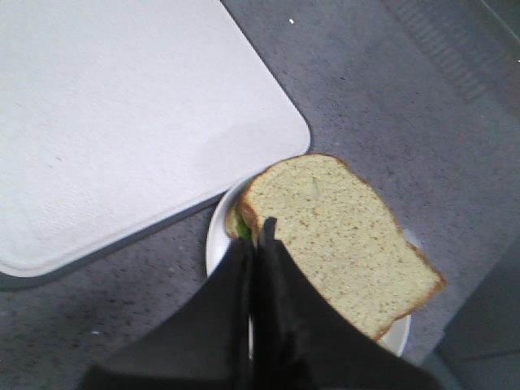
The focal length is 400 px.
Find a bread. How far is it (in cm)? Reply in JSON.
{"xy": [336, 227], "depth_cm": 29.9}
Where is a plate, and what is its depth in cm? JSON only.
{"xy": [217, 241], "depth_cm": 30.9}
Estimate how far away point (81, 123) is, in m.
0.317
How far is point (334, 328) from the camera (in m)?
0.074
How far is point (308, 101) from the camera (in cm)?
45.8
